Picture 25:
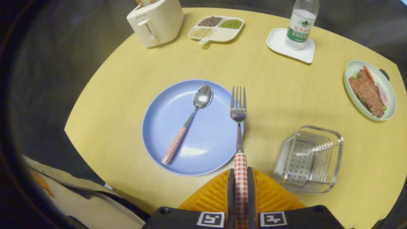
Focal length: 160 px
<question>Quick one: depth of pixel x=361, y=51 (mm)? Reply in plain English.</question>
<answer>In this image, the depth of pixel x=361, y=51 is roughly 272 mm.</answer>
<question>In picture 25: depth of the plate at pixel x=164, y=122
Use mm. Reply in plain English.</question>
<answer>The plate at pixel x=164, y=122 appears at a camera distance of 331 mm.</answer>
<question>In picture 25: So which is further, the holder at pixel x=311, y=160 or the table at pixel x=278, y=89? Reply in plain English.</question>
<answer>Of the holder at pixel x=311, y=160 and the table at pixel x=278, y=89, the one sitting further away is the table.</answer>
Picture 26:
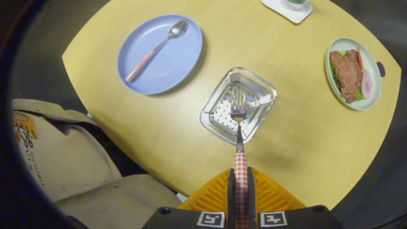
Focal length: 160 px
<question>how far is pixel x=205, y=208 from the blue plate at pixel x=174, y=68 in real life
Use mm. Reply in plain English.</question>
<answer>The segment joining the blue plate at pixel x=174, y=68 and pixel x=205, y=208 has a length of 301 mm.</answer>
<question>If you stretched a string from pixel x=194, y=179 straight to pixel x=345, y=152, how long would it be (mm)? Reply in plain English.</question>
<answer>From pixel x=194, y=179 to pixel x=345, y=152 it is 367 mm.</answer>
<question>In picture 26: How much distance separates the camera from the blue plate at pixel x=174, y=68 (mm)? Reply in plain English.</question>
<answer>The depth of the blue plate at pixel x=174, y=68 is 316 mm.</answer>
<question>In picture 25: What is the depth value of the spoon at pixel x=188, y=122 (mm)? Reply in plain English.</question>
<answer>The spoon at pixel x=188, y=122 appears at a camera distance of 311 mm.</answer>
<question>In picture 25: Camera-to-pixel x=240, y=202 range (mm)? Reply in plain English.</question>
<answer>The camera is separated from pixel x=240, y=202 by 99 mm.</answer>
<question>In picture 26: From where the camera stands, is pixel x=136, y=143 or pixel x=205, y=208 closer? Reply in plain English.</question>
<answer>In the comparison between pixel x=136, y=143 and pixel x=205, y=208, the closer to the camera is pixel x=205, y=208.</answer>
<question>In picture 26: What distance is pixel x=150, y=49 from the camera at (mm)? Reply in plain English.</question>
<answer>The z-distance from the camera to pixel x=150, y=49 is 327 mm.</answer>
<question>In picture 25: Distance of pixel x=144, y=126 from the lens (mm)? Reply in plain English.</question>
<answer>Along the camera's viewing axis, pixel x=144, y=126 is 316 mm out.</answer>
